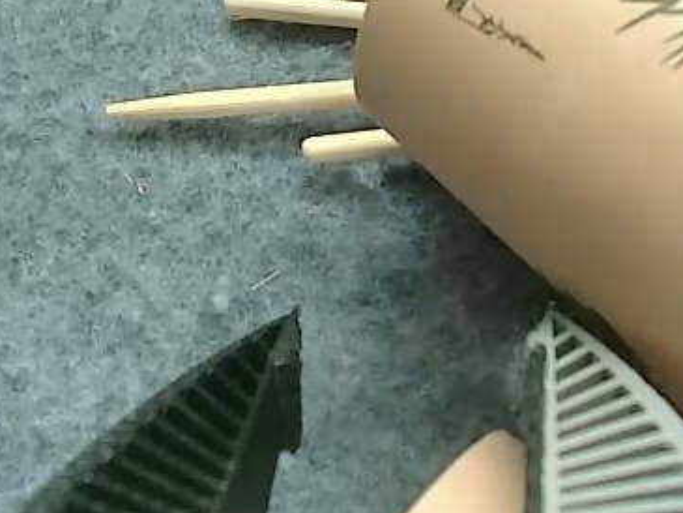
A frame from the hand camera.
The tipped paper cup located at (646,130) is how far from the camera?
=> approximately 9.4 centimeters
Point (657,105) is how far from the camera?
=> approximately 9.3 centimeters
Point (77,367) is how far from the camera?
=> approximately 17.1 centimeters
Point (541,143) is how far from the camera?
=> approximately 10.2 centimeters
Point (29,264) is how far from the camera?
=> approximately 17.7 centimeters
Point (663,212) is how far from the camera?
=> approximately 9.4 centimeters
